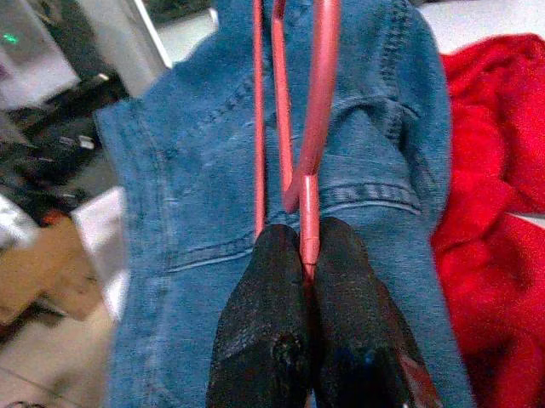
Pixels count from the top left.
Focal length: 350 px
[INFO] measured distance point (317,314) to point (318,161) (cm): 3.6
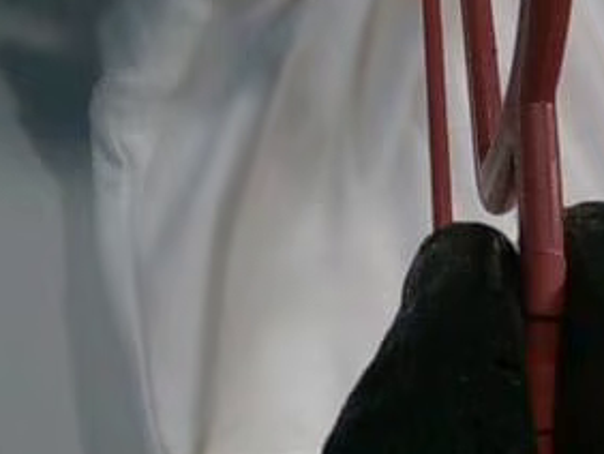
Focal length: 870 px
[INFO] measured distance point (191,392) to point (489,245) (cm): 12.0
